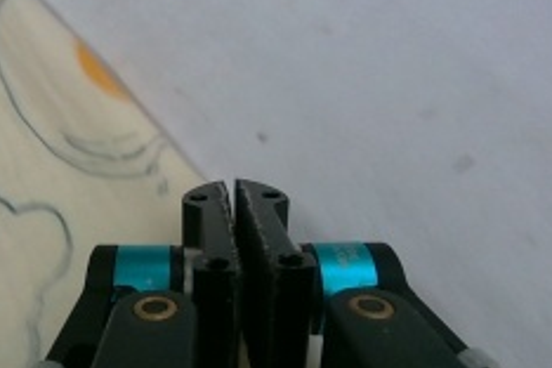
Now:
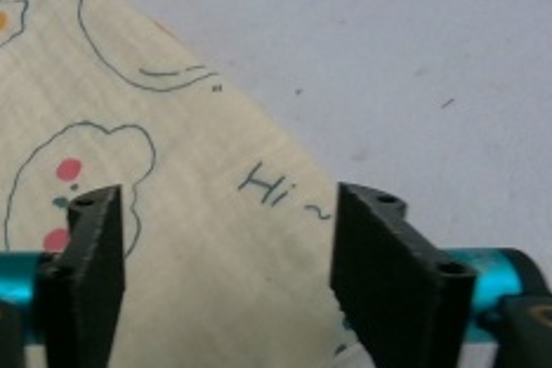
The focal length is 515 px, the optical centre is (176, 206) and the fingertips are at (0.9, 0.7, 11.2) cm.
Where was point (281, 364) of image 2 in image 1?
out of view
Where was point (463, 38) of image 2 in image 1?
[491, 59]
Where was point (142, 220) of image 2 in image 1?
[44, 338]
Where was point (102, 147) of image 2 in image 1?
[7, 231]
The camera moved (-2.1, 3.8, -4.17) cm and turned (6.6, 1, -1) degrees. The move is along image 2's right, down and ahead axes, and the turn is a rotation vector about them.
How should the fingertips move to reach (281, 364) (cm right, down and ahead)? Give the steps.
In image 1: out of view, so can't triangulate
Depth by eye: about 12.1 cm
Right of the camera = (x - centre x) * depth / focal length = (281 - 176) * 12.1 / 515 = 2.5 cm
Down from the camera = (y - centre y) * depth / focal length = (364 - 206) * 12.1 / 515 = 3.7 cm
Offset = (right, down, depth) - fingertips = (2.5, 3.7, 12.1) - (0.9, 0.7, 11.2) = (1.6, 3.0, 0.9) cm
Would closing now pinch that exact spot? no
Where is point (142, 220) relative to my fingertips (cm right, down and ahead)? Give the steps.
In image 1: (44, 338)
Lens distortion: small
With the camera's turn undone = (44, 338) rotated by (-6.6, -1, 1) degrees = (26, 402)
Disparity in y = 402 - 220 = 182 px
Pixels from centre = 402 - 206 = 196 px
Depth = (focal length * move down - pixels from centre * move ahead) / disparity = (515 * 3.8 - 196 * (-4.17)) / 182 = (1957 - (-817.32)) / 182 = 2774.32 / 182 = 15.2 cm
Right of the camera = (x - centre x) * depth / focal length = (142 - 176) * 15.2 / 515 = -1.0 cm
Down from the camera = (y - centre y) * depth / focal length = (220 - 206) * 15.2 / 515 = 0.4 cm
Offset = (right, down, depth) - fingertips = (-1.0, 0.4, 15.2) - (0.9, 0.7, 11.2) = (-1.9, -0.3, 4.0) cm
Would closing now pinch that exact spot? no
